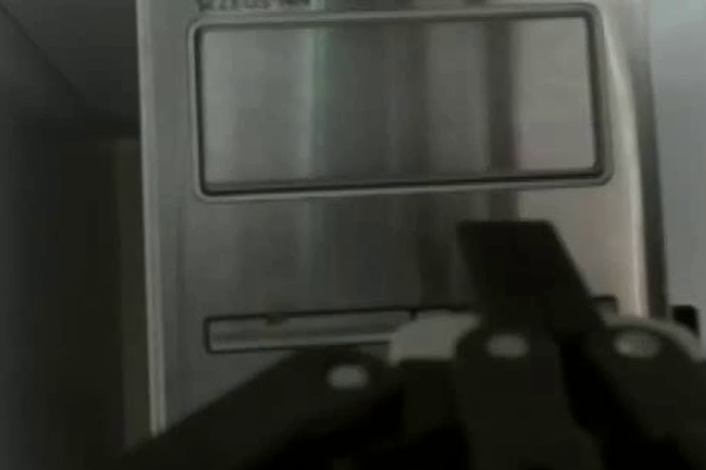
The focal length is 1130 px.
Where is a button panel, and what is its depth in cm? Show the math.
Position in the image: (309, 244)
Edges: (142, 184), (653, 156)
Apparent size = √((653 - 142)² + (184 - 156)²) = 512 px
True size ≈ 8.5 cm
Distance from the camera = focal length · true size / apparent size = 1130 · 8.5 / 512 = 18.8 cm
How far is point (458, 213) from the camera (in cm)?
18.5
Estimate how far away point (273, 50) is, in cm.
18.7
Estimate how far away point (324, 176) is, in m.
0.18
